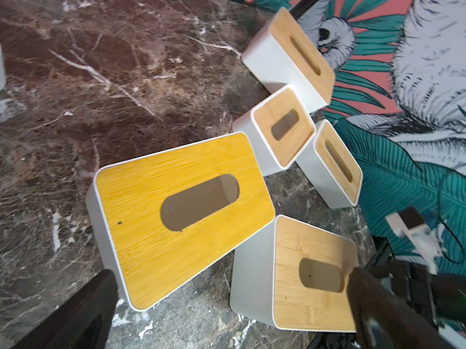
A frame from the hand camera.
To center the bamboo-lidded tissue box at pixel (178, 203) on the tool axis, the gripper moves 55 millimeters left and 76 millimeters down.
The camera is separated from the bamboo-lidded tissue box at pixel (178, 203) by 252 millimeters.
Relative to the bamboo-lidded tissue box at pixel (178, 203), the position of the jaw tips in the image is lower.
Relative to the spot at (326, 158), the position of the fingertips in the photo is lower.
